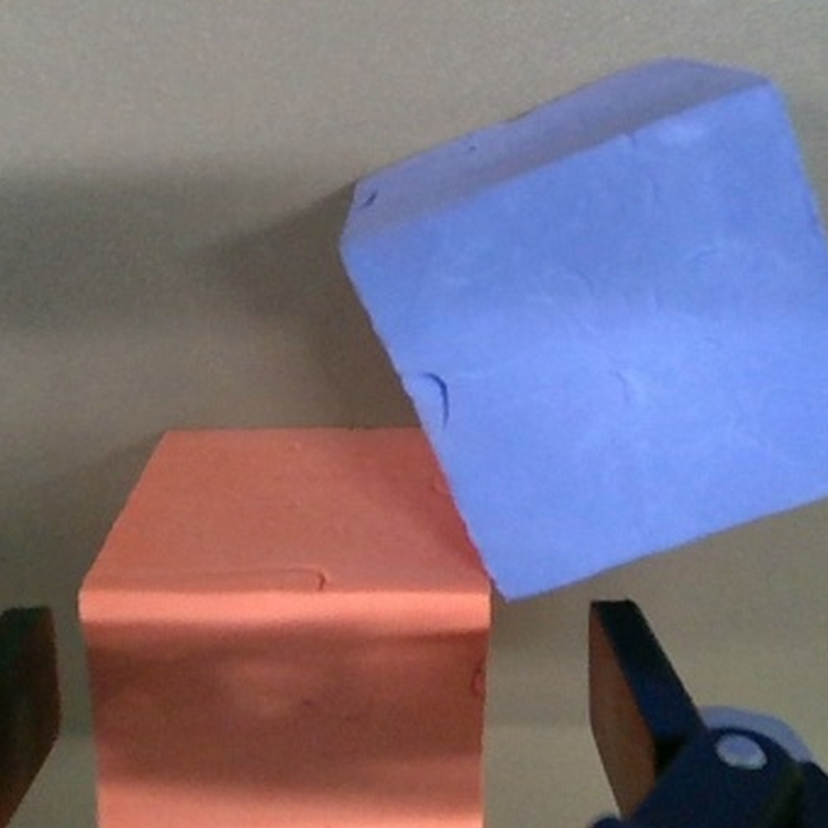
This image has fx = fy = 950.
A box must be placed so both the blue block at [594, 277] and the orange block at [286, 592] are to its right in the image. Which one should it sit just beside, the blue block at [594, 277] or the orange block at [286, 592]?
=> The orange block
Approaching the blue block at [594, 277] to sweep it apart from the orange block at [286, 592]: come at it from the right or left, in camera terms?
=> Left
